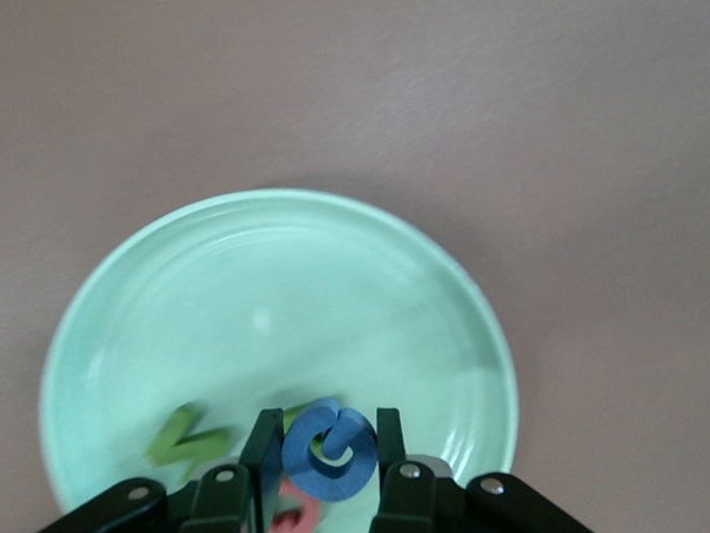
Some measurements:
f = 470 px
Report the depth value at the spot at pixel <126, 93>. (Unit: centimeters)
20.4 cm
What is the distance between the camera and the spot at pixel <93, 122> (centimeters)?
20.6 cm
I'd like the distance from the camera to the plate located at <271, 298>. (Unit: centimeters)
It may not be in the frame, in which case answer "none".
21.3 cm
